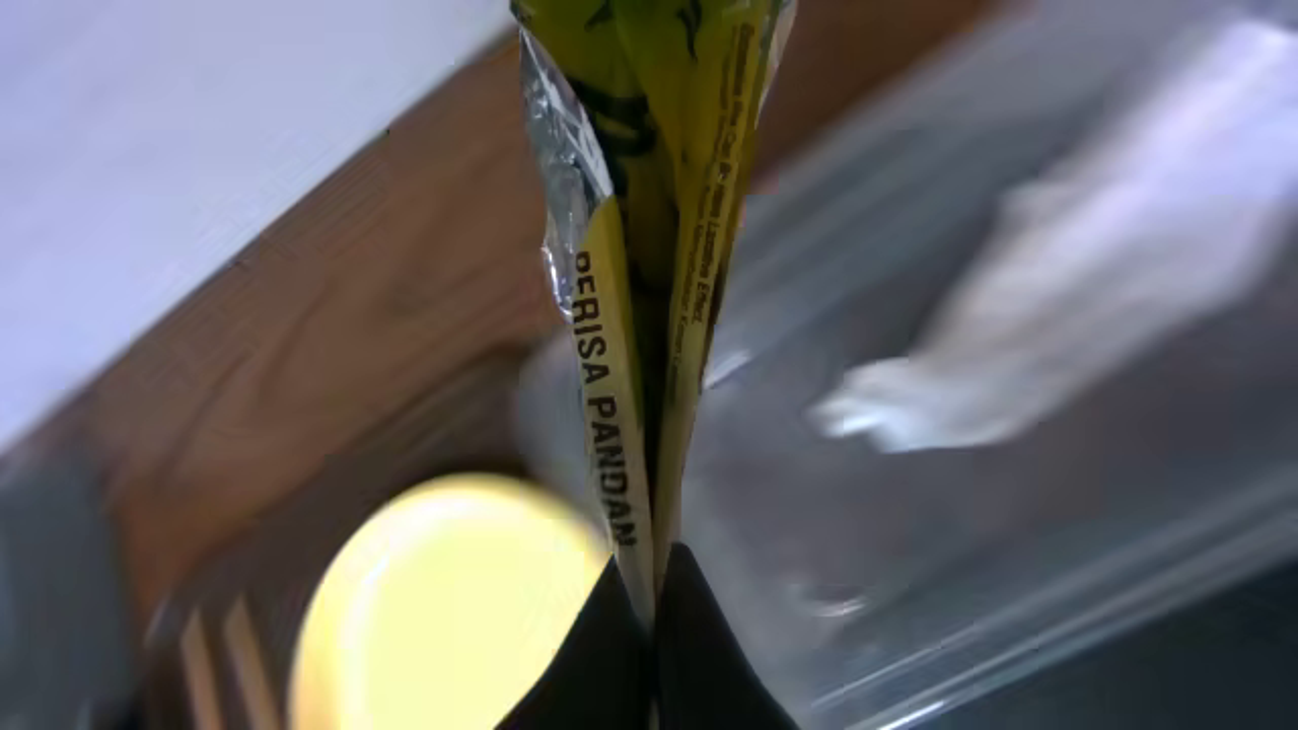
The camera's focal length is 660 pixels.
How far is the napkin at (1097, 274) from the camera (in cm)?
22.6
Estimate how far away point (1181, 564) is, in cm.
21.4
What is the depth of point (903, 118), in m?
0.27
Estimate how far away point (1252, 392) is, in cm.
21.4
